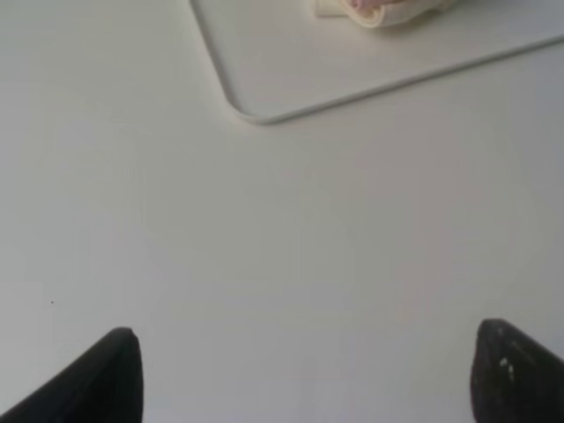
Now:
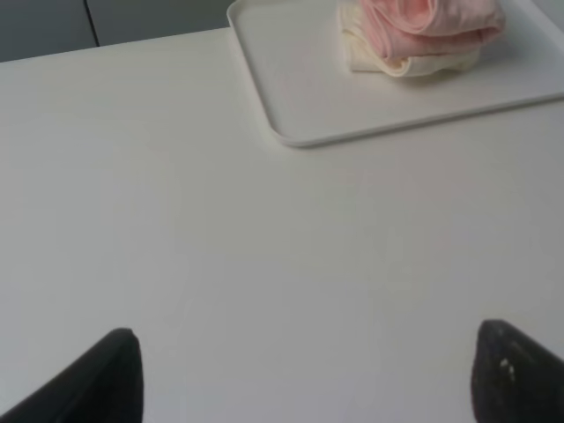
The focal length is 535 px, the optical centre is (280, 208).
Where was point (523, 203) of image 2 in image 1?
[504, 178]
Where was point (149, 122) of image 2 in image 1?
[90, 101]
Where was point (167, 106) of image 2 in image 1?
[110, 77]
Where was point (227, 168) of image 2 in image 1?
[184, 156]
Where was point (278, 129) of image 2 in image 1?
[238, 102]
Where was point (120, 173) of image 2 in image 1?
[63, 169]
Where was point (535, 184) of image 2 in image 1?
[517, 154]
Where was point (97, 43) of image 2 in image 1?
out of view
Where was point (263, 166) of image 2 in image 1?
[224, 150]
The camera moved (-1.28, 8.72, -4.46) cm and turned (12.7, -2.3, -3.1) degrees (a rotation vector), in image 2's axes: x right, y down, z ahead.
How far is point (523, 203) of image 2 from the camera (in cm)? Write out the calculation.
Match in image 1: (504, 178)
Lens distortion: small
Corrected for the turn = (504, 178) rotated by (-12.7, 2.3, 3.1) degrees = (531, 311)
Shift in y = 311 - 203 = 108 px
Pixels from centre = 311 - 208 = 103 px
Depth = (focal length * move down - pixels from centre * move ahead) / shift = (535 * 8.72 - 103 * (-4.46)) / 108 = (4665.2 - (-459.38)) / 108 = 5124.58 / 108 = 47.4 cm
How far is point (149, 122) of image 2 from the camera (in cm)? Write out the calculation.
Match in image 1: (90, 101)
Lens distortion: small
Corrected for the turn = (90, 101) rotated by (-12.7, 2.3, 3.1) degrees = (120, 212)
Shift in y = 212 - 122 = 90 px
Pixels from centre = 212 - 208 = 4 px
Depth = (focal length * move down - pixels from centre * move ahead) / shift = (535 * 8.72 - 4 * (-4.46)) / 90 = (4665.2 - (-17.84)) / 90 = 4683.04 / 90 = 52.0 cm
